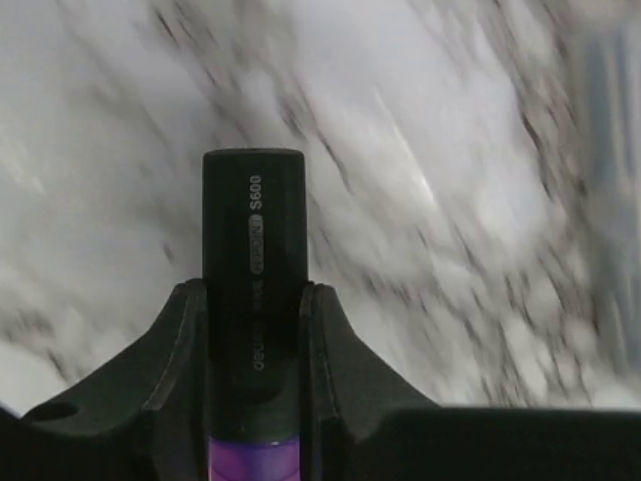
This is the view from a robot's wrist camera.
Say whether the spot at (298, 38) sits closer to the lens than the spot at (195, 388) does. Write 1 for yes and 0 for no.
0
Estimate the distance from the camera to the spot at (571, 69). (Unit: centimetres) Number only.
16.7
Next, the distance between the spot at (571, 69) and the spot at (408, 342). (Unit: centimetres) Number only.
9.5
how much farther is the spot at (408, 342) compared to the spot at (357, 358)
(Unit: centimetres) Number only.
9.6
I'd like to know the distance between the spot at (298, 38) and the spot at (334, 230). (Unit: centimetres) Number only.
5.4
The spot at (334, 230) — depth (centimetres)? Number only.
17.1
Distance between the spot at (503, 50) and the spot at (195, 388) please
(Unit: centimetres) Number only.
12.1
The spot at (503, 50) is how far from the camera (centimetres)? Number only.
16.1
